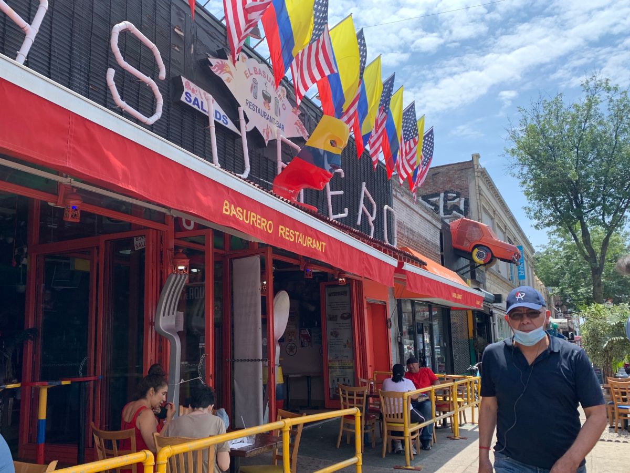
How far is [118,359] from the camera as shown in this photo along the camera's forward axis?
5.94 m

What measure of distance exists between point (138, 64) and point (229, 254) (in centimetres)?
272

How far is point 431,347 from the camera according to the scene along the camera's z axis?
16.0 metres

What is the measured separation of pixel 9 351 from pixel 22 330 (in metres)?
0.31

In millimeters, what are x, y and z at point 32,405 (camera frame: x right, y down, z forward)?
(-3257, 1944, 6125)

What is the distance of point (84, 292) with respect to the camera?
620 centimetres

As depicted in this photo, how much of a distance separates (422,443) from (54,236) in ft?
18.6

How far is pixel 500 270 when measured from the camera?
2836 centimetres

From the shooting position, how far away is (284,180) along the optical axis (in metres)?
8.20

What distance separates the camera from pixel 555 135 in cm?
2130

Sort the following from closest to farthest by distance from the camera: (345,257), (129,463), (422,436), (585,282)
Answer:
1. (129,463)
2. (345,257)
3. (422,436)
4. (585,282)

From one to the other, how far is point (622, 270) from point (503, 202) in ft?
72.3

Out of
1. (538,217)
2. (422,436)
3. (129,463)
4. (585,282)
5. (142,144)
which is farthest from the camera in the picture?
(585,282)

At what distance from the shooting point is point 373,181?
1288 centimetres

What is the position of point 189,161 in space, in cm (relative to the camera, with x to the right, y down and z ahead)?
(-89, -53, 376)

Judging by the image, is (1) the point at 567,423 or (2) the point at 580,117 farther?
(2) the point at 580,117

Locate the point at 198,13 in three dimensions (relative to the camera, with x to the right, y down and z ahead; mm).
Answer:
(-1623, -3089, 7387)

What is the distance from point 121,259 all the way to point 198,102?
2.35 meters

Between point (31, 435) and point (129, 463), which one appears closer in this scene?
point (129, 463)

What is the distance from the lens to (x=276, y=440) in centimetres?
494

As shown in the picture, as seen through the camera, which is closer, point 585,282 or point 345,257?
point 345,257

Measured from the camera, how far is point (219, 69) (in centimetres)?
752

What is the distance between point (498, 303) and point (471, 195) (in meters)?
5.37
